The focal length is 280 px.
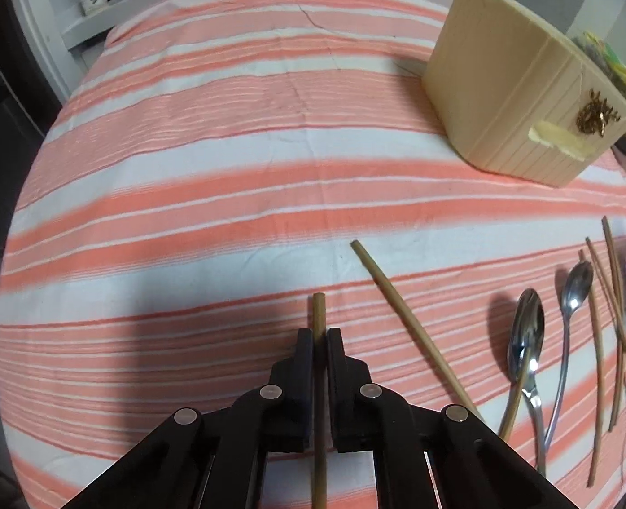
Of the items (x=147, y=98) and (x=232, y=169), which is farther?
(x=147, y=98)

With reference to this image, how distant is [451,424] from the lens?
6.0cm

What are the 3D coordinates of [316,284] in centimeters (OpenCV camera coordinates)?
(0.2, 1.4, 13.5)

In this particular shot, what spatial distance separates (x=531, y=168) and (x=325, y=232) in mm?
165

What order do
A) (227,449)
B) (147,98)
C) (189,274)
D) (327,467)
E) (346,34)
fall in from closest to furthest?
(227,449) < (327,467) < (189,274) < (147,98) < (346,34)

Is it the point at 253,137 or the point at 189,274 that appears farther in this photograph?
the point at 253,137

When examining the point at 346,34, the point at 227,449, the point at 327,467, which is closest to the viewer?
the point at 227,449

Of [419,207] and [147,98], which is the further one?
[147,98]

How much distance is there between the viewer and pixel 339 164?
6.36 inches

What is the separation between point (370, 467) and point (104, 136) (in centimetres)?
29.1

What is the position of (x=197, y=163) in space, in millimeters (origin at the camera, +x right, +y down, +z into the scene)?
(-72, -57, 156)

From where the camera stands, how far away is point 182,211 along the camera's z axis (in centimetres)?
14.4

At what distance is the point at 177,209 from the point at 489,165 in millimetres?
209

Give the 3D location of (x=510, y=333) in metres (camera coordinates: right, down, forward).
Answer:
(0.120, 0.047, 0.132)

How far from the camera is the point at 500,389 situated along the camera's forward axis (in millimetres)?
119

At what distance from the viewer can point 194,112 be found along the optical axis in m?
0.17

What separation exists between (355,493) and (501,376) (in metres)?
0.10

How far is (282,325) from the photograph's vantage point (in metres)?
0.13

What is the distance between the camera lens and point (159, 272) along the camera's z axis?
0.13 m

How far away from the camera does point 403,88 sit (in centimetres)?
19.9

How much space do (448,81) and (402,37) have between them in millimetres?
134

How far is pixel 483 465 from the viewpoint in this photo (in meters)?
0.05

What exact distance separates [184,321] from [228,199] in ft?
0.23
